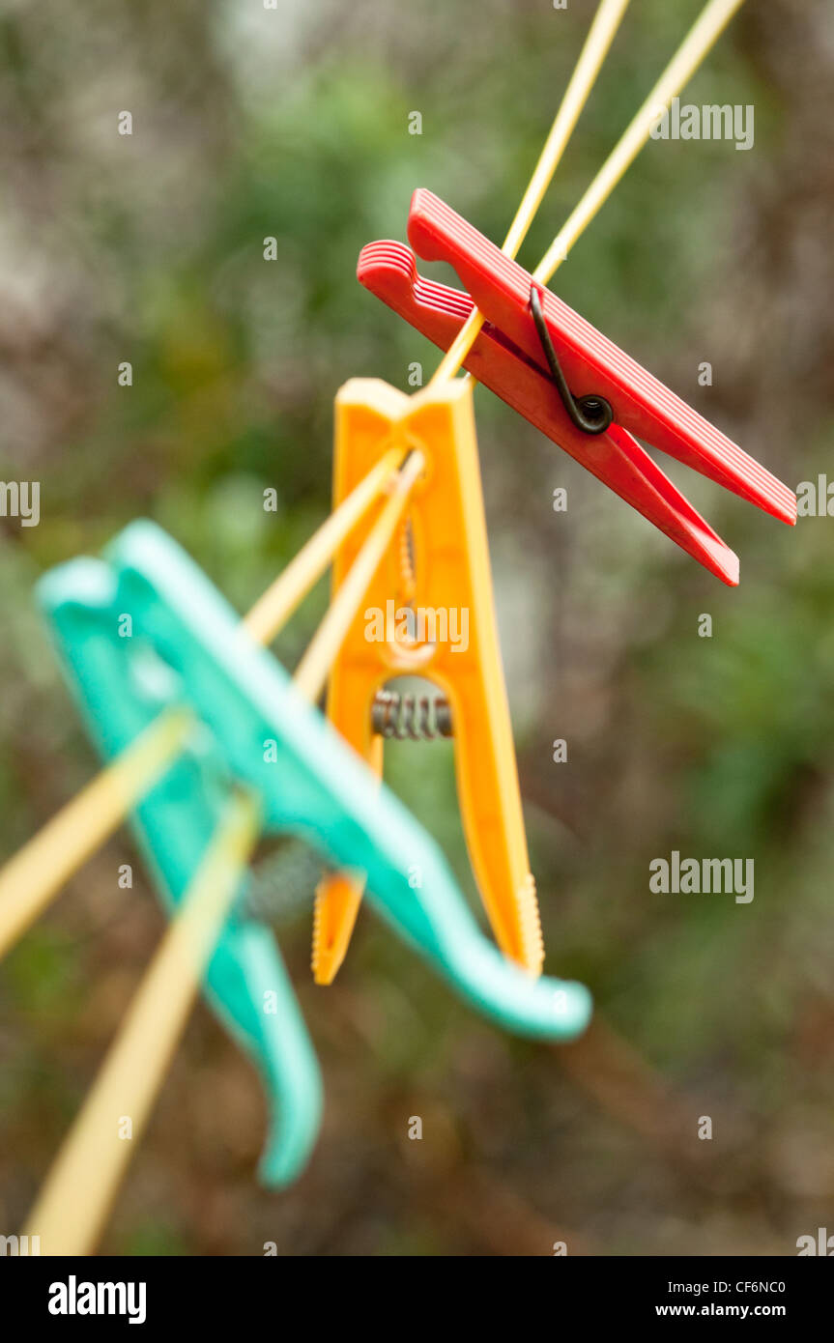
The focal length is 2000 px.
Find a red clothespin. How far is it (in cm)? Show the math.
Position in the image: (583, 375)
Edges: (378, 242), (792, 524)
Size in pixels = √((792 - 378)² + (524 - 242)²) = 501 px
Actual size ≈ 6.8 cm
Distance from the camera = focal length · actual size / size in pixels = 2000 · 6.8 / 501 = 27.1 cm
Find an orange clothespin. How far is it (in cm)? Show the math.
Position in the image: (431, 647)
Edges: (404, 395), (512, 959)
Size in pixels = √((512 - 404)² + (959 - 395)²) = 574 px
Actual size ≈ 7.6 cm
Distance from the camera = focal length · actual size / size in pixels = 2000 · 7.6 / 574 = 26.5 cm
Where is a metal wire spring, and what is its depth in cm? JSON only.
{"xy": [283, 882], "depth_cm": 21.6}
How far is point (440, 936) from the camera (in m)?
0.203
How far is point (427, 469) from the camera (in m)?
0.259
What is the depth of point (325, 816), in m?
0.203
